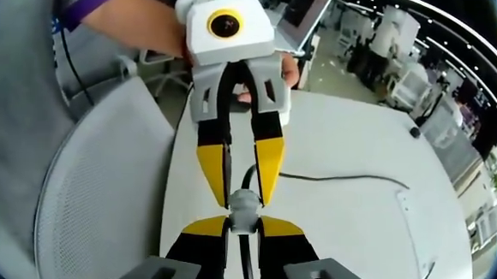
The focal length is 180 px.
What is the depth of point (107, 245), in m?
0.17
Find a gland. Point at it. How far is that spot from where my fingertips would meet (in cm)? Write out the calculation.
Where the fingertips would meet: at (243, 212), depth ≈ 12.5 cm
Gland: at (245, 213), depth ≈ 10.5 cm
Ahead = object depth - fingertip depth = 10.5 - 12.5 = -2.0 cm
Right of the fingertips ≈ 0.1 cm
Down from the fingertips ≈ -1.0 cm
Total distance = √(ahead² + right² + down²) = √((-2.0)² + 0.1² + (-1.0)²) = 2.2 cm
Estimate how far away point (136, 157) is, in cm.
28.7
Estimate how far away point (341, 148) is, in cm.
43.9
